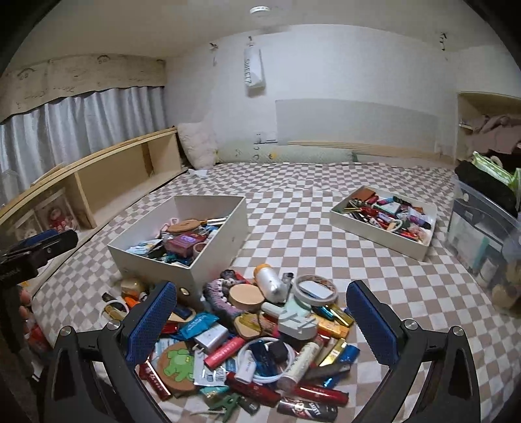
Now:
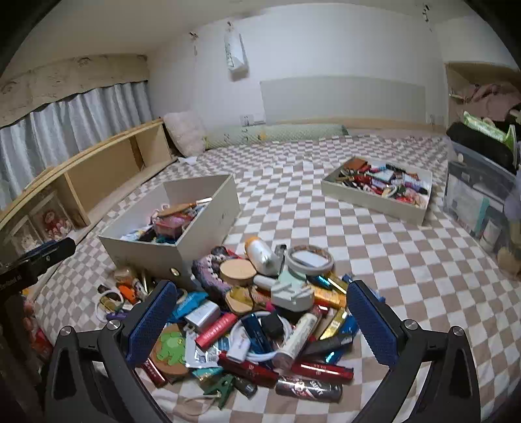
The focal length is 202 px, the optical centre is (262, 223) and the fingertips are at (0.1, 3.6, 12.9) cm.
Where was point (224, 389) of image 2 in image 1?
[229, 407]
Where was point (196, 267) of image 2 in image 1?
[207, 290]
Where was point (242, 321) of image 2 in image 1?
[249, 345]
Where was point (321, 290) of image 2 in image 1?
[324, 320]
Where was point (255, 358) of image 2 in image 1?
[260, 380]
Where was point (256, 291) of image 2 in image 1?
[263, 317]
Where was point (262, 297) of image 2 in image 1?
[269, 324]
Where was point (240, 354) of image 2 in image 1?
[247, 376]
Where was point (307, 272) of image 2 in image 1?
[313, 303]
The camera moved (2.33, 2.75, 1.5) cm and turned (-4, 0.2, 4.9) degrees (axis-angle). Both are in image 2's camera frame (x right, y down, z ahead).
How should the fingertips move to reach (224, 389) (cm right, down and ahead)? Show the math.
In image 1: (229, 407)
Lens distortion: too large to triangulate
Depth ≈ 18.3 cm
Right of the camera ≈ -4.7 cm
Down from the camera ≈ 20.6 cm
From the fingertips = (right, down, depth) − fingertips = (-4.7, 20.6, 18.3) − (0.1, 3.6, 12.9) = (-4.8, 17.0, 5.4) cm
Between the fingers? no
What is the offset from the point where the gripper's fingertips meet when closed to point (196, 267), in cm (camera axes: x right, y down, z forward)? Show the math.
In image 1: (207, 290)
Lens distortion: small
Without the rotation = (207, 290) rotated by (4, -0.2, -4.9) degrees = (213, 279)
Parallax in x = 213 − 196 = 17 px
Pixels from centre = 213 − 262 = -49 px
Depth = (focal length × move right − pixels from centre × move ahead) ÷ parallax = (202 × 2.33 − (-49) × 1.5) ÷ 17 = (470.66 − (-73.5)) ÷ 17 = 544.16 ÷ 17 = 32.0 cm
Right of the camera ≈ -11.1 cm
Down from the camera ≈ 7.3 cm
From the fingertips = (right, down, depth) − fingertips = (-11.1, 7.3, 32.0) − (0.1, 3.6, 12.9) = (-11.2, 3.7, 19.1) cm
Between the fingers? no
